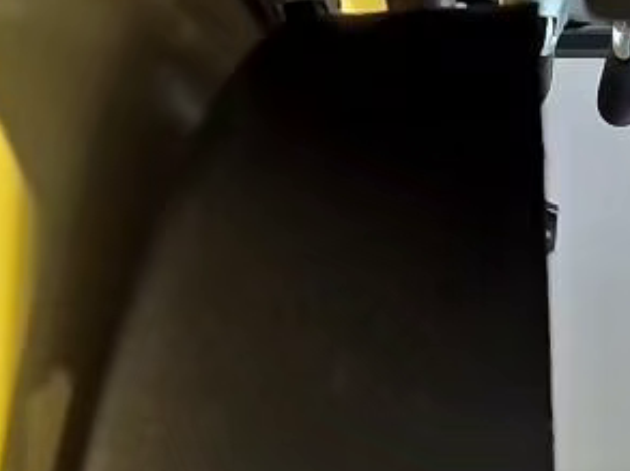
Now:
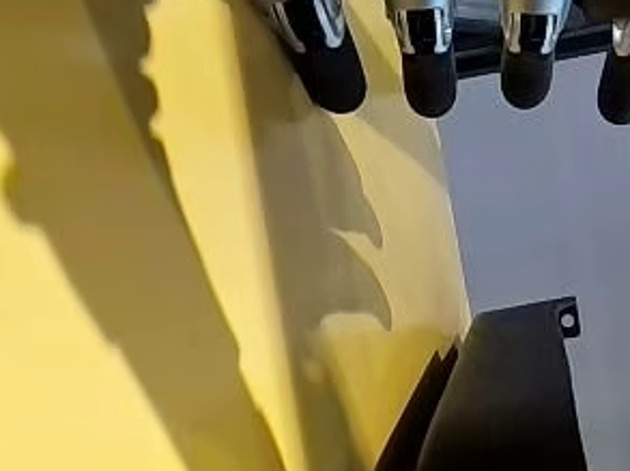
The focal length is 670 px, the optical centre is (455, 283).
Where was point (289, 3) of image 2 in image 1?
on the gripper
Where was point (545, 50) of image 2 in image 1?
on the gripper
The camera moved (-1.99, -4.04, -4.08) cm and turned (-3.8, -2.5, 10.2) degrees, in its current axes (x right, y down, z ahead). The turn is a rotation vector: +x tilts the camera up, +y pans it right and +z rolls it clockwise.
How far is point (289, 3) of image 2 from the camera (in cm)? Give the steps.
In image 1: it moves with the camera, so can't triangulate
Depth by eye ≈ 12.6 cm
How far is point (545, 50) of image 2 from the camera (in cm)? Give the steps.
In image 1: it moves with the camera, so can't triangulate
Depth by eye ≈ 17.9 cm
